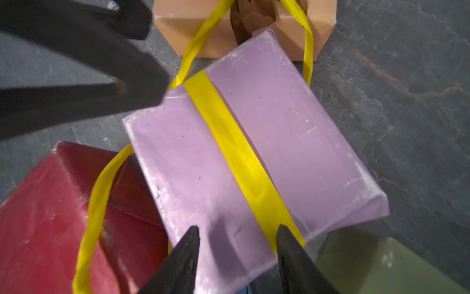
Determine the lateral and vertical displacement of the end effector required to align it with the lilac gift box near (332, 195) in the tool frame.
Answer:
2.2 inches right, 0.7 inches up
How much left-right adjustment before the fingers are lined up with the red box near (44, 209)?
Answer:
5.9 inches left
How far does the hand need to go straight ahead to be even with the lilac gift box near (332, 195)?
Answer:
~0.5 inches
